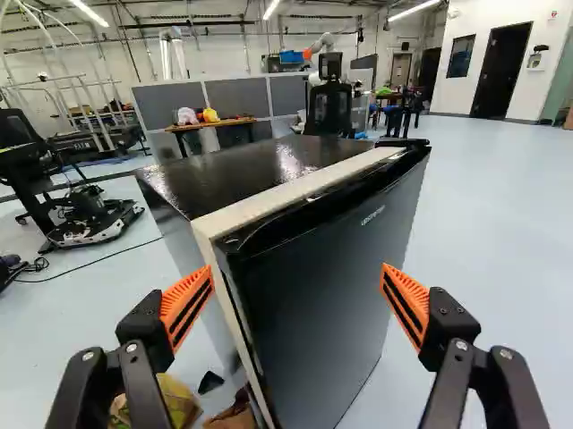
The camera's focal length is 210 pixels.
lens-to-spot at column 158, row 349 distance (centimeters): 11
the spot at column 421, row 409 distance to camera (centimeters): 66
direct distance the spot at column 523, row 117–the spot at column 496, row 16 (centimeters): 242
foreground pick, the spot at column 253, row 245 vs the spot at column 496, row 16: spot at column 253, row 245
